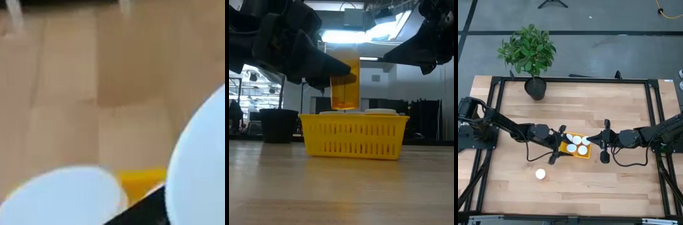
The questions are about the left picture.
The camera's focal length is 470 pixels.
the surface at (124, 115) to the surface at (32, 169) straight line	6.9 centimeters
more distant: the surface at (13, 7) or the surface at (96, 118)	the surface at (13, 7)
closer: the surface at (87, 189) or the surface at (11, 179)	the surface at (87, 189)
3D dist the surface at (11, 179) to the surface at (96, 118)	6.8 centimeters
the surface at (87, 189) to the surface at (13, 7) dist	34.0 centimeters
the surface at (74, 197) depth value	17.9 centimeters
